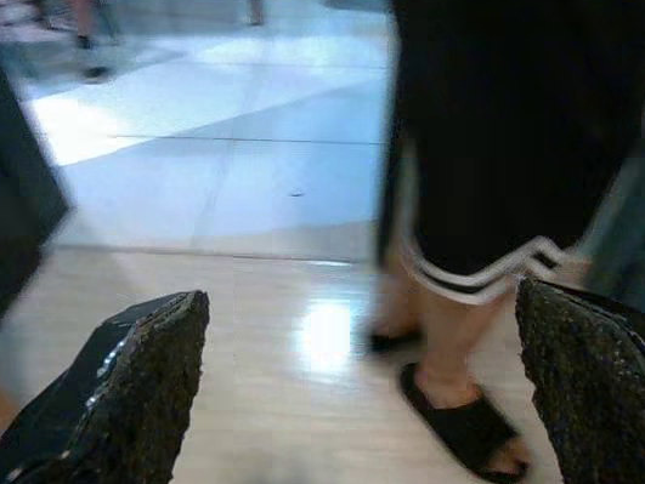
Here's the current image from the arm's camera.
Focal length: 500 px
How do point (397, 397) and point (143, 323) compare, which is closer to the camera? In the depth comparison of point (397, 397) and point (143, 323), the closer one is point (143, 323).
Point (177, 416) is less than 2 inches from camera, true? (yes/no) no
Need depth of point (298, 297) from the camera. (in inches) The depth of point (298, 297) is 39.8 inches.
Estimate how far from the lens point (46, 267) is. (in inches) Point (46, 267) appears at a camera distance of 41.3 inches.
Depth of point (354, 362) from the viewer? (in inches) Point (354, 362) sits 35.7 inches from the camera.
